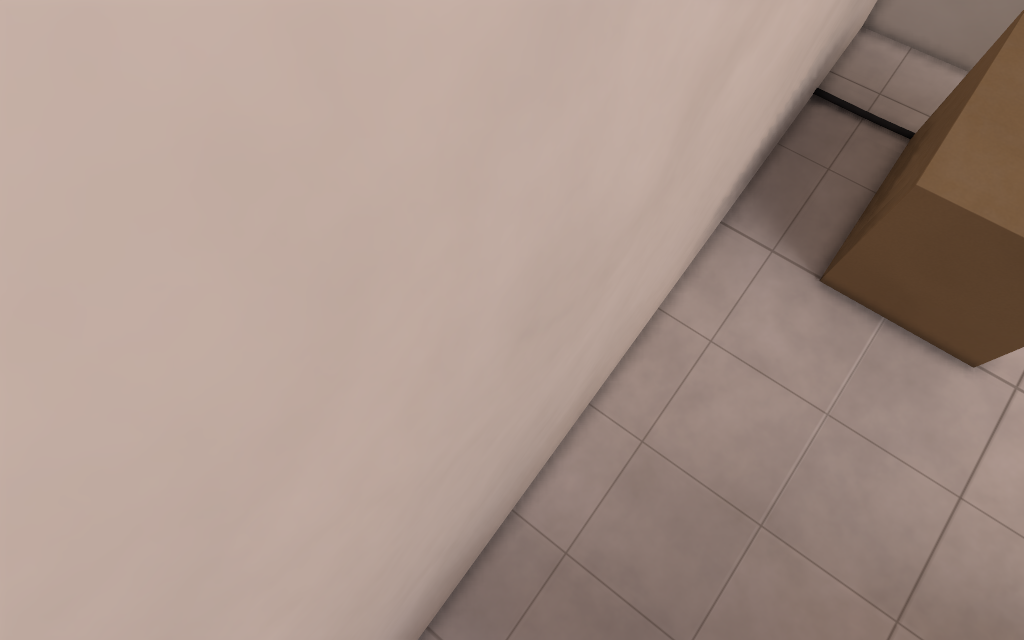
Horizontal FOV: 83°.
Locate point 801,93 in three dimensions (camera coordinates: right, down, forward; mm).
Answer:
(673, -527, 1340)

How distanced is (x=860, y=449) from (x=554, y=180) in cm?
125.0

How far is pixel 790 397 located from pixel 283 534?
127.6 centimetres

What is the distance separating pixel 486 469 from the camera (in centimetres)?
73.7

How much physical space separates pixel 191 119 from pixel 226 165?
1.7 cm

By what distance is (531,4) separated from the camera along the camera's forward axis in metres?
0.227

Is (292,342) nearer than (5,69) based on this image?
No

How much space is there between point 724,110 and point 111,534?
69.9cm

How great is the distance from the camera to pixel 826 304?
1408 millimetres

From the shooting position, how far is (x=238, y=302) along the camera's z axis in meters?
0.186

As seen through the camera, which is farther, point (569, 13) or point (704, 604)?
point (704, 604)

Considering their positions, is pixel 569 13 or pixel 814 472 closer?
pixel 569 13

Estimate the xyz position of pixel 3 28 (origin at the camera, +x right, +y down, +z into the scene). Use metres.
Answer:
(-0.088, -0.050, 0.100)

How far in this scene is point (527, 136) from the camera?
291mm

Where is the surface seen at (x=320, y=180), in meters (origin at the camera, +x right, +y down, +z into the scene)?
(-0.062, -0.045, 0.185)

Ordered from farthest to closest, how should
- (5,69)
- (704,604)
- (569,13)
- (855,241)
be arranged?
1. (855,241)
2. (704,604)
3. (569,13)
4. (5,69)

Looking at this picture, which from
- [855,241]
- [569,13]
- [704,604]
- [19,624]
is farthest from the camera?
[855,241]

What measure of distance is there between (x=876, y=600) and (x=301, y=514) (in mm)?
1298

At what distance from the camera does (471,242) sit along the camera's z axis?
30.7 cm

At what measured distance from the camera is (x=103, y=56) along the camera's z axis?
0.376 feet

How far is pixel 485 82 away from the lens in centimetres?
23.2

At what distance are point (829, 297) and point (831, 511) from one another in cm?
50.6

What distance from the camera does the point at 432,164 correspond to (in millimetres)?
234
